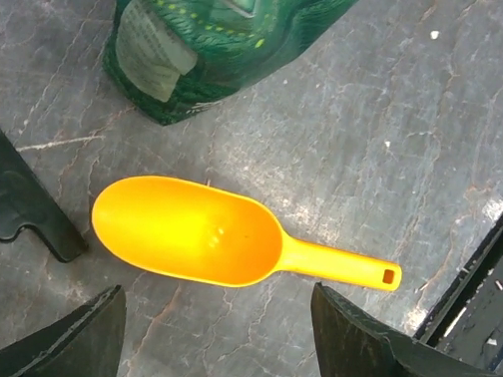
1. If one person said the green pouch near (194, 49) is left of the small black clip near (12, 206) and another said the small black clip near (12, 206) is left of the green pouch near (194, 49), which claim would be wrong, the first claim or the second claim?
the first claim
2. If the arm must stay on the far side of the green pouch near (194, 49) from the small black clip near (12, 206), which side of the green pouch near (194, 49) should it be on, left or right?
right
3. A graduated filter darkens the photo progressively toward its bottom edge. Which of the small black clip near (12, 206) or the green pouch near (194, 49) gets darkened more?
the small black clip
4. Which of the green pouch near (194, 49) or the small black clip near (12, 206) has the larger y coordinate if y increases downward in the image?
the small black clip
